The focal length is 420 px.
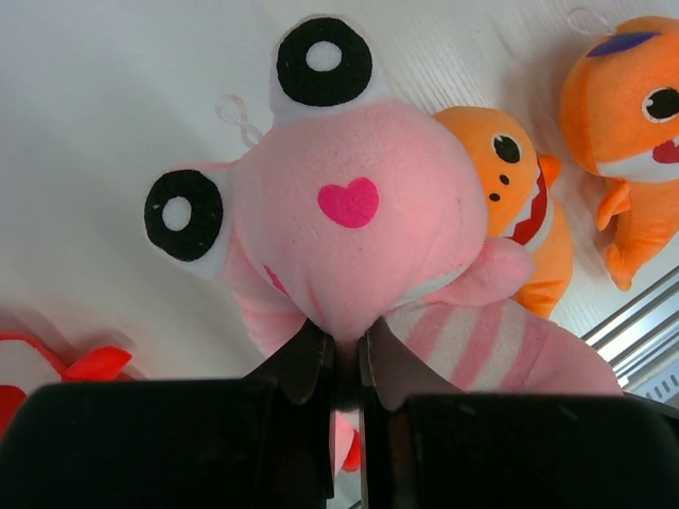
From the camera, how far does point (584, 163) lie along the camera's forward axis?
1.050ft

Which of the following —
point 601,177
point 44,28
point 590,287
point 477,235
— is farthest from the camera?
point 590,287

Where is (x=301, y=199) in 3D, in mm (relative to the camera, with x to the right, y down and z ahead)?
(-11, -14, 106)

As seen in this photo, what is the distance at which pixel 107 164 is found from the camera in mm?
320

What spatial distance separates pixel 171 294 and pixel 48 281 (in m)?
0.097

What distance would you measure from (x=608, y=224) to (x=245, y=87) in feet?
1.151

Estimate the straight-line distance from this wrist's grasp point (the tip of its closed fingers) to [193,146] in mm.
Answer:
238

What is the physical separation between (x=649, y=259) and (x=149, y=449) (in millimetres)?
453

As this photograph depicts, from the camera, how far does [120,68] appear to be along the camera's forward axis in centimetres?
30.5

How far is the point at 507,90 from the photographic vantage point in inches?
13.75

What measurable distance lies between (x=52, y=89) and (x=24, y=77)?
0.061 ft

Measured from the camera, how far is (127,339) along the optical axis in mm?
356

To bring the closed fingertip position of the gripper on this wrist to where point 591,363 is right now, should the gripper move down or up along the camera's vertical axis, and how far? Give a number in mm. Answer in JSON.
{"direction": "down", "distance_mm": 19}

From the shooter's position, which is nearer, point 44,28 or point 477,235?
point 477,235

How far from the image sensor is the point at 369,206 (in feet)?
0.343

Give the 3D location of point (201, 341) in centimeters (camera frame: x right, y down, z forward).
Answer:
(-12.7, 7.7, 36.6)

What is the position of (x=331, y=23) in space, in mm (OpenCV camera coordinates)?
(-4, -67, 120)

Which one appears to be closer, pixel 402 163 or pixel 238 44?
pixel 402 163

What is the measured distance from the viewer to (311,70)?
4.62 inches

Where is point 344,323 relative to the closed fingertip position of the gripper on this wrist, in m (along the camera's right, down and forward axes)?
(-0.001, -0.001, -0.040)

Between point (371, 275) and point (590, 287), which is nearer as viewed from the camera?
point (371, 275)

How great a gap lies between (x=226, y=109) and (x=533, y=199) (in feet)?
0.780

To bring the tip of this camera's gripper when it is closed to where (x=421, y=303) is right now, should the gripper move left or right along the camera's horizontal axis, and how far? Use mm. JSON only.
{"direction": "right", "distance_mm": 26}

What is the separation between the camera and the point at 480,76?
1.126 ft

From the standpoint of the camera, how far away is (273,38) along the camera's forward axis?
1.032 feet

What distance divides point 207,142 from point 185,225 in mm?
229

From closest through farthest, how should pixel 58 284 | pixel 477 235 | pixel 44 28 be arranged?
pixel 477 235
pixel 44 28
pixel 58 284
